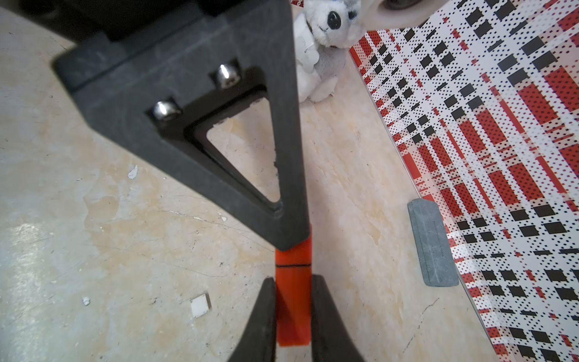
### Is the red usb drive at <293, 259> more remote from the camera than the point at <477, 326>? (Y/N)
N

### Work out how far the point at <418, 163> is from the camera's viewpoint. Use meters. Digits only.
0.546

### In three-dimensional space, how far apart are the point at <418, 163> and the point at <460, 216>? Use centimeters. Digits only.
15.2

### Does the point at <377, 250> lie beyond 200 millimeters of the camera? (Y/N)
Y

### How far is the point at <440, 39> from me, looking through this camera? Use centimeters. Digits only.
45.7

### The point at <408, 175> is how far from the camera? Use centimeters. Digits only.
51.3

